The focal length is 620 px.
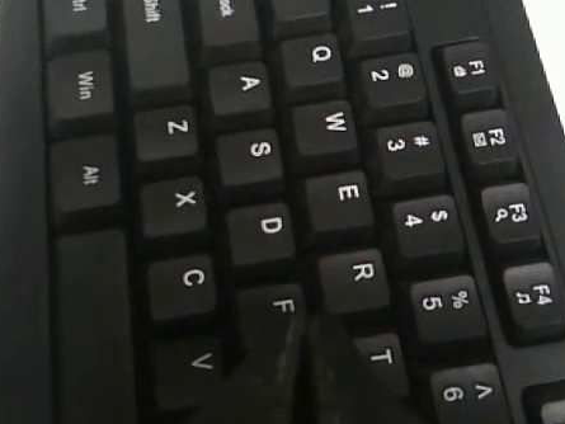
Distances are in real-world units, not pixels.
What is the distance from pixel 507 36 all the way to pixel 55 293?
0.129m

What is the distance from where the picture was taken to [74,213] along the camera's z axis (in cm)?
14.9

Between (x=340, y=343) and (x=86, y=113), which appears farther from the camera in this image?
(x=86, y=113)

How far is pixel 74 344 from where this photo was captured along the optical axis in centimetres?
13.9

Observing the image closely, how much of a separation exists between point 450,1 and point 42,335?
13.1cm

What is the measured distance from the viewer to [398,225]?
143 millimetres

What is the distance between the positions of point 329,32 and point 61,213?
81 mm

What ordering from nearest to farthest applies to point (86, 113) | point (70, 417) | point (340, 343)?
point (340, 343) < point (70, 417) < point (86, 113)

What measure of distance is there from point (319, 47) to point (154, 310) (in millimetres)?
77

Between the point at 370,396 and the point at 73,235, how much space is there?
91 mm

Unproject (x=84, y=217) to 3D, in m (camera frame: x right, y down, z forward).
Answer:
(-0.047, 0.001, 0.149)

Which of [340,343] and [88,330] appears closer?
[340,343]

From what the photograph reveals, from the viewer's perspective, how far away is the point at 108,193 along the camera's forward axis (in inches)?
5.87

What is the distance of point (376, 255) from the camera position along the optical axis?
0.463 feet

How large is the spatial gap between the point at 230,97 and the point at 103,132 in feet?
0.106

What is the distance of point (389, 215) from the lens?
0.476 feet

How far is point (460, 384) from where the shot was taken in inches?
5.18

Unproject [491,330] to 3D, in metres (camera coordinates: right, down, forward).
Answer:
(0.046, 0.026, 0.138)

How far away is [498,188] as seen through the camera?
14.5cm

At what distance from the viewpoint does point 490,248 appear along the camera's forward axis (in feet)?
0.465

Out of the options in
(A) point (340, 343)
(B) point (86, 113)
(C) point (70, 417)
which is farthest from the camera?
(B) point (86, 113)

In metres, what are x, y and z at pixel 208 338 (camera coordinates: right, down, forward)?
(-0.016, 0.028, 0.137)
